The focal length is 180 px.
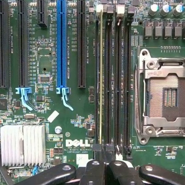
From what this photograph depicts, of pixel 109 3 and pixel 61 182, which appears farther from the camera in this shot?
pixel 109 3

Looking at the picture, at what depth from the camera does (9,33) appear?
18.9cm

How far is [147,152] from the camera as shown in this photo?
196 mm

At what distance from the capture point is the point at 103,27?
7.38 inches

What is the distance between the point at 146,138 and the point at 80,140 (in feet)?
0.239

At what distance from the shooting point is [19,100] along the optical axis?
19.2 cm

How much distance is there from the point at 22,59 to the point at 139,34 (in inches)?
5.00

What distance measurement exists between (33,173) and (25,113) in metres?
0.067

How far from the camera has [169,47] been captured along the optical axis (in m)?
0.192

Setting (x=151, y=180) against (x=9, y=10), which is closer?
(x=151, y=180)

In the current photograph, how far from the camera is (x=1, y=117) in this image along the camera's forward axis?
0.632ft

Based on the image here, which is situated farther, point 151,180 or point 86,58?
point 86,58

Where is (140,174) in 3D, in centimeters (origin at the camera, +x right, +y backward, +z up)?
(2.7, -9.9, -4.6)

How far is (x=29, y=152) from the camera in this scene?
0.185 metres

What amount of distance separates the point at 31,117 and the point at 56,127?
29 mm

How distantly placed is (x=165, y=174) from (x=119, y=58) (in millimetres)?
126

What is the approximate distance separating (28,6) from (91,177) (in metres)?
0.181

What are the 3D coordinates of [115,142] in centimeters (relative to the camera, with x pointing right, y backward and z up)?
(2.5, -19.2, -5.5)

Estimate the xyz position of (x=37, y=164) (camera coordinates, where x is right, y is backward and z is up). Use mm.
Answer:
(-60, -189, -78)

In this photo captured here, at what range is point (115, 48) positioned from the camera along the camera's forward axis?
19.0 cm

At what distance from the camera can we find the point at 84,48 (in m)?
0.189
